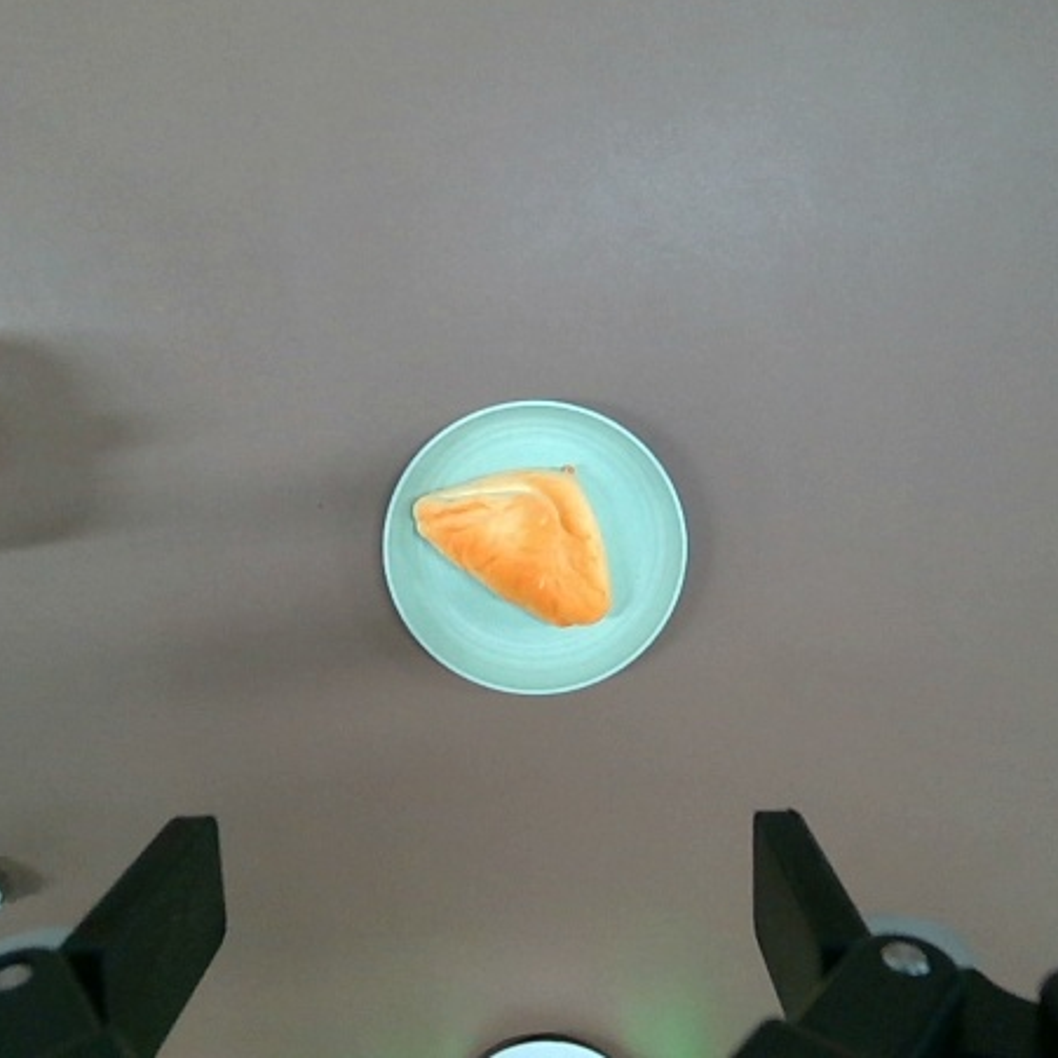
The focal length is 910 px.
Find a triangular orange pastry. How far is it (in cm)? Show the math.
Position in the image: (512, 529)
Edges: (495, 474), (529, 611)
Size in the image = sqrt((529 - 495)^2 + (611 - 474)^2) = 141 px
Physical size ≈ 9.1 cm
Depth = focal length * physical size / size in the image = 910 * 9.1 / 141 = 58.7 cm
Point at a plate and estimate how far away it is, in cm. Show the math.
Position in the image: (477, 634)
Edges: (383, 547), (686, 547)
Size in the image = 686 - 383 = 303 px
Physical size ≈ 20.0 cm
Depth = focal length * physical size / size in the image = 910 * 20.0 / 303 = 60.1 cm
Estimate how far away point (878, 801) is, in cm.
65.4
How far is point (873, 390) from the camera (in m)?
0.60
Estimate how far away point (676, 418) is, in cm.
60.2
